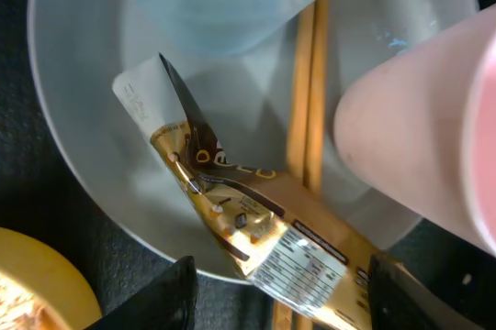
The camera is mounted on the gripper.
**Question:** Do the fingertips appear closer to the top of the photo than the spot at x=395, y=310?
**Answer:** yes

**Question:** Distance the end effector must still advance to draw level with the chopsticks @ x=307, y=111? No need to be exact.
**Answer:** 6 centimetres

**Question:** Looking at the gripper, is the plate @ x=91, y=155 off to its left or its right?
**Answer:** left

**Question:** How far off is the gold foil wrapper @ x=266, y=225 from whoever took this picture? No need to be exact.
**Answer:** 10 centimetres

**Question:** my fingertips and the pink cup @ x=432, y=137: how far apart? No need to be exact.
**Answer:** 6 centimetres

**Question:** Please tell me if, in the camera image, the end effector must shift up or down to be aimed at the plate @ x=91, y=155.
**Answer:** up

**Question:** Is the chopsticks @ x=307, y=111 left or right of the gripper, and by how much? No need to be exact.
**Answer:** 1 centimetre to the right

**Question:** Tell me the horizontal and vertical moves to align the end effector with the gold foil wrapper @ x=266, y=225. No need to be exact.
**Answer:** 1 centimetre to the left, then 1 centimetre up

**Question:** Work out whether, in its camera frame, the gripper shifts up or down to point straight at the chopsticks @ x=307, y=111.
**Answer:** up

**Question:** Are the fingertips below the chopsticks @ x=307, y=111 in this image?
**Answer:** yes

